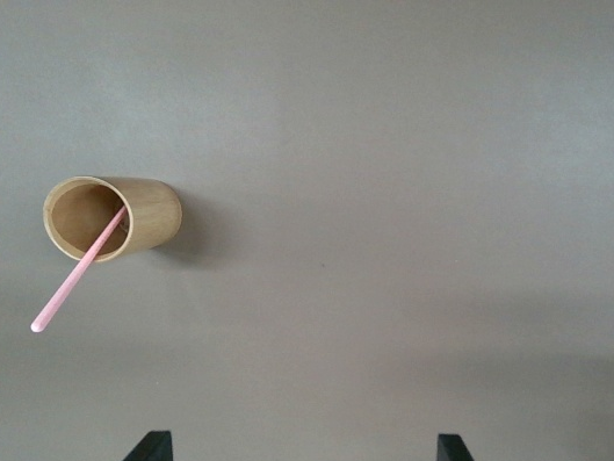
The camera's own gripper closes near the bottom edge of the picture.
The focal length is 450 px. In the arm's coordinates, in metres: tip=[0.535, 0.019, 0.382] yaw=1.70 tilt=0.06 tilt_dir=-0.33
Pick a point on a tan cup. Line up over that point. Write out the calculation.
Tan cup: at (82, 203)
Where the gripper would land: (336, 275)
Error right in the picture: about -0.256 m
Error up in the picture: about 0.090 m
Picture right, in the arm's axes = (cos(yaw), sin(yaw)) = (cos(1.70), sin(1.70)) = (-0.129, 0.992)
Picture up, in the arm's axes = (-sin(yaw), cos(yaw)) = (-0.992, -0.129)
Move = error right * picture right + error up * picture up = -0.256 * (-0.129, 0.992) + 0.090 * (-0.992, -0.129) = (-0.056, -0.266) m
Goal = tip + move = (0.535, 0.019) + (-0.056, -0.266) = (0.479, -0.247) m
Distance to move = sqrt((-0.056)^2 + (-0.266)^2) = 0.272 m
Lined up before the move (within 0.02 m)? 0.272 >= 0.02, so no
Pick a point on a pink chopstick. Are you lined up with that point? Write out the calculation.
Pink chopstick: at (43, 318)
Where the gripper would land: (336, 275)
Error right in the picture: about -0.226 m
Error up in the picture: about 0.000 m
Picture right, in the arm's axes = (cos(yaw), sin(yaw)) = (cos(1.70), sin(1.70)) = (-0.129, 0.992)
Picture up, in the arm's axes = (-sin(yaw), cos(yaw)) = (-0.992, -0.129)
Move = error right * picture right + error up * picture up = -0.226 * (-0.129, 0.992) + 0.000 * (-0.992, -0.129) = (0.029, -0.224) m
Goal = tip + move = (0.535, 0.019) + (0.029, -0.224) = (0.564, -0.205) m
Distance to move = sqrt(0.029^2 + (-0.224)^2) = 0.226 m
Lined up (within 0.02 m)? 0.226 >= 0.02, so no
